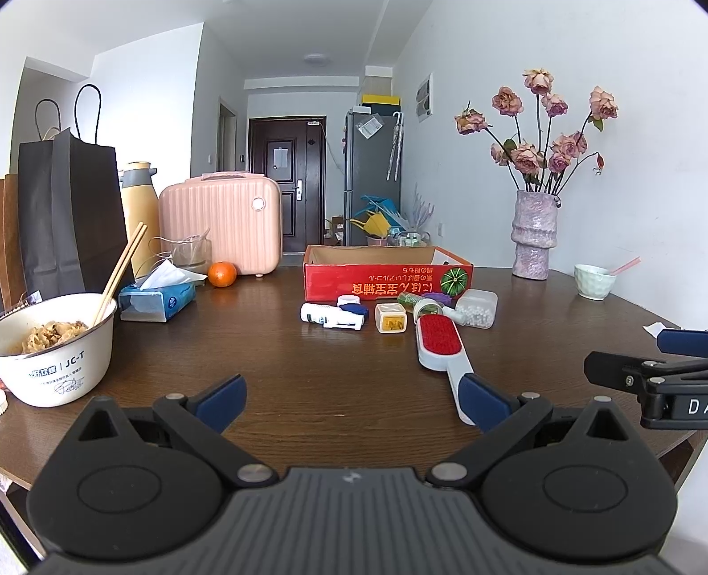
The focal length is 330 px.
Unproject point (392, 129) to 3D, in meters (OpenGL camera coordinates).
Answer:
(0.390, 1.589, -3.085)

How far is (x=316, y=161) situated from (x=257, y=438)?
491.3 centimetres

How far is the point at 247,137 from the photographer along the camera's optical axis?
447.2 centimetres

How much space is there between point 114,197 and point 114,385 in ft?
1.28

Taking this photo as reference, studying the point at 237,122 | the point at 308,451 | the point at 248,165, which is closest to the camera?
the point at 308,451

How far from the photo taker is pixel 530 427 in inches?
2.86

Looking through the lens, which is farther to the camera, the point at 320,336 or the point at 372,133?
the point at 372,133

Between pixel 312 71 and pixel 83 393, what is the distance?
186.69 inches

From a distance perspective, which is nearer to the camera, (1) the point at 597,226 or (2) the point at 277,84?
(1) the point at 597,226

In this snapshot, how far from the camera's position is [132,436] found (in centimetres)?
6.2

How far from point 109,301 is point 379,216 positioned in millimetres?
2717

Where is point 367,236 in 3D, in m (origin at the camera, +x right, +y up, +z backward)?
(0.128, 0.489, -3.190)

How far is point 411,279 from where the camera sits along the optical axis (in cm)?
61.8

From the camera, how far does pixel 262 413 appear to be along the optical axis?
294mm

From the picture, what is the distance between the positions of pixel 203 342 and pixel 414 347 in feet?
0.96

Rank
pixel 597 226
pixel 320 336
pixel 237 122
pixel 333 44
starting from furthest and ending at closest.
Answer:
pixel 237 122
pixel 333 44
pixel 597 226
pixel 320 336

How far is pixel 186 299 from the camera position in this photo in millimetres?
560

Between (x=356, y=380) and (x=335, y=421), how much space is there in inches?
3.01

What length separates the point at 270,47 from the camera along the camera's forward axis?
3.00 m

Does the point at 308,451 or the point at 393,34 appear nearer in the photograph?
the point at 308,451

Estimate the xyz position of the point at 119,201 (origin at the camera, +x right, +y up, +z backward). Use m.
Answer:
(-0.466, 0.175, -0.529)

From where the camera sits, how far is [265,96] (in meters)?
4.28

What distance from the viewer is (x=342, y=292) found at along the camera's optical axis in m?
0.61
